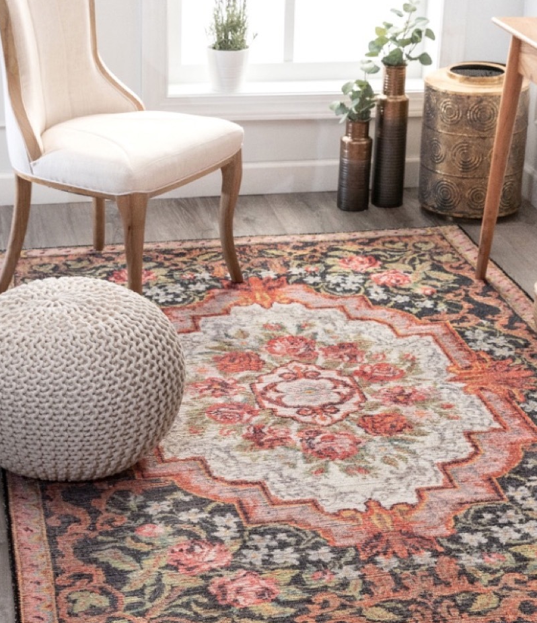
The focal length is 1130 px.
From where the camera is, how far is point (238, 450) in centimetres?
257

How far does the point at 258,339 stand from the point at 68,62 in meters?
1.01

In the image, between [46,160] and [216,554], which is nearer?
[216,554]

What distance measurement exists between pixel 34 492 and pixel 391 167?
207 cm

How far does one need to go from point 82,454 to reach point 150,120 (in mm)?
1282

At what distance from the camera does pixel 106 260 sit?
11.7 feet

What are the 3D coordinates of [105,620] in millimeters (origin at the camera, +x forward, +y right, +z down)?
(2038, -293, 555)

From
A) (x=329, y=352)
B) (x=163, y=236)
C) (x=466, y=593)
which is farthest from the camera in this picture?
(x=163, y=236)

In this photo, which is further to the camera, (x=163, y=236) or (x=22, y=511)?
(x=163, y=236)

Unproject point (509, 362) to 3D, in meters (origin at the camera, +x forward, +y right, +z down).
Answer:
(2.99, 0.64, 0.14)

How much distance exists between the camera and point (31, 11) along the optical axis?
3.19 metres

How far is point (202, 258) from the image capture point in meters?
3.64

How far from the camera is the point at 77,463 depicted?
2.33 m

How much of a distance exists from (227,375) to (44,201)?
1.48m

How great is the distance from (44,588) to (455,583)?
772 mm

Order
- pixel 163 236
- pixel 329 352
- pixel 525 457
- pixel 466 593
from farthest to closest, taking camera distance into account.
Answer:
1. pixel 163 236
2. pixel 329 352
3. pixel 525 457
4. pixel 466 593

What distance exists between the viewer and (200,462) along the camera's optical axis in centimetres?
252

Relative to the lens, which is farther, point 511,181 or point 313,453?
point 511,181

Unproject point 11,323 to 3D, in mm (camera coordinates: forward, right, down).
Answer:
(2329, -528, 26)

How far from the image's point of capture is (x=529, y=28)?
3.13m

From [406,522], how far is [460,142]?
183cm

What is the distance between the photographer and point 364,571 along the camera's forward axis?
2.17 meters

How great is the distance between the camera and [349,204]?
159 inches
